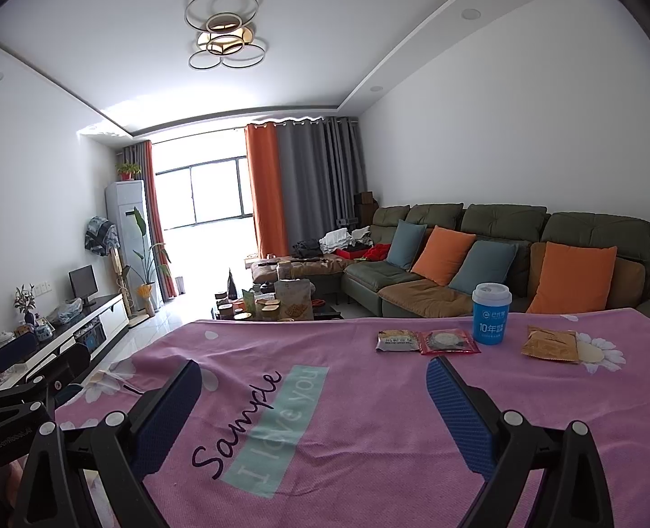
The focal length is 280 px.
[INFO] the cluttered coffee table at [279, 306] distance from pixel [287, 287]: 3.9 inches
[INFO] far object the white lid at [492, 294] vs pixel [332, 68]: Pixel [332, 68]
[INFO] the cluttered coffee table at [279, 306] camera range: 45.6 inches
[INFO] camera depth of the pink flowered tablecloth at [356, 424]: 8.7 inches
[INFO] 3D dist the white lid at [492, 294] to the pink flowered tablecloth at [356, 424]: 9.4 inches
[INFO] depth of pixel [328, 124]: 141.3 inches
[INFO] pixel [285, 287] ↔ pixel [109, 370] distance: 36.5 inches
